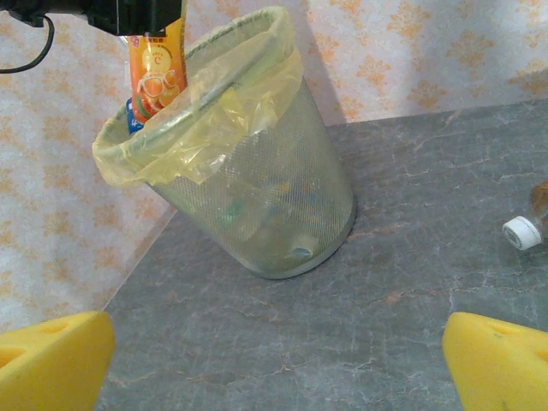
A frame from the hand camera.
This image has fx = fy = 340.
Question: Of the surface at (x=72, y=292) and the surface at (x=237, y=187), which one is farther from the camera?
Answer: the surface at (x=72, y=292)

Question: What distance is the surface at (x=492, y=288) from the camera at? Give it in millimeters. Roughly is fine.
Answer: 337 millimeters

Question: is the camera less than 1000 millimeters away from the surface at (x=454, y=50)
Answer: yes

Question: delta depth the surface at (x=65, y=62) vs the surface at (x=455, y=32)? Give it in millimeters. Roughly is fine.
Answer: 207 millimeters

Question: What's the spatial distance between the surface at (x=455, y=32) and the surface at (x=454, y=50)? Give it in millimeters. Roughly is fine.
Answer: 26 millimeters

